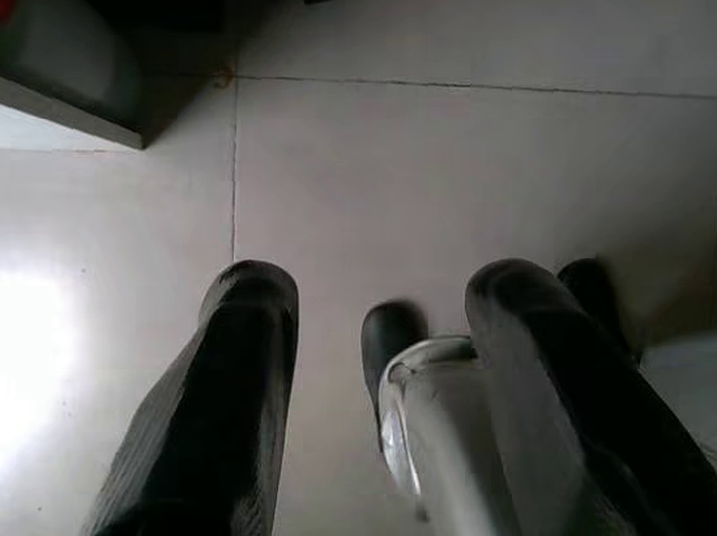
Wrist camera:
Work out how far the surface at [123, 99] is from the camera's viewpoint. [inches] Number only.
22.1
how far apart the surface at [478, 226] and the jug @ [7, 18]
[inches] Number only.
19.6
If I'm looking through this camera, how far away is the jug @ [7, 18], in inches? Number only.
14.9
